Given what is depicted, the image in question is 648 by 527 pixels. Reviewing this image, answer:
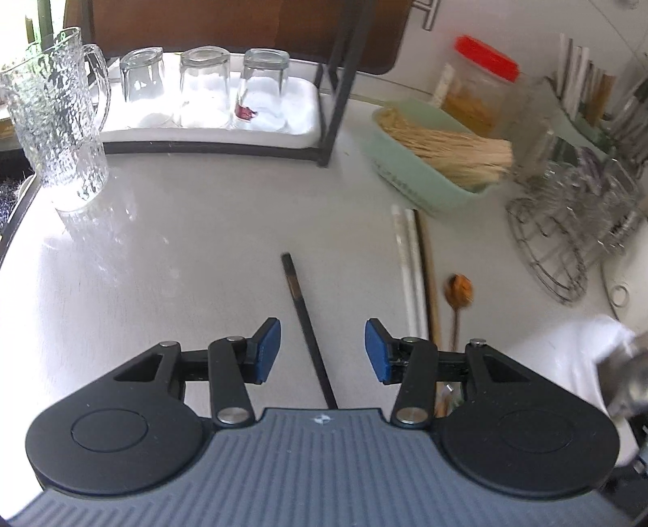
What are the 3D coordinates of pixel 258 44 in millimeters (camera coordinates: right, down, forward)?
(-70, -227, 265)

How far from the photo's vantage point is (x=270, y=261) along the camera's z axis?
23.9 centimetres

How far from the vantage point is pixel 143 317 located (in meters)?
0.19

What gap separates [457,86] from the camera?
1.032 ft

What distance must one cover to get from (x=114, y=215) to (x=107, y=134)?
0.342 ft

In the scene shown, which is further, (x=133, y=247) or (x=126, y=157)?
(x=126, y=157)

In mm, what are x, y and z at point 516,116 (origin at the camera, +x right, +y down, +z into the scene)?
(281, -202, 339)

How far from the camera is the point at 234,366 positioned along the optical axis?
84 millimetres

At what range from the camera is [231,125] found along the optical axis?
293mm

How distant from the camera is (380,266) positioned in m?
0.26

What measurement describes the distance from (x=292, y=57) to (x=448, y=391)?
35.8 centimetres

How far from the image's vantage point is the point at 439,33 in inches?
12.03

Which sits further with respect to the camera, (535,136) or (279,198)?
(535,136)

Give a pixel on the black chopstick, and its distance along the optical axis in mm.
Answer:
[307,324], 215 mm

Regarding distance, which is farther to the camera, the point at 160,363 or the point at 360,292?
the point at 360,292

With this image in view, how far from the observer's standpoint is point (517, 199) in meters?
0.37

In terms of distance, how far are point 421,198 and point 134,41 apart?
0.36 metres

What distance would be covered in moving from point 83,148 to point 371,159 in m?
0.31
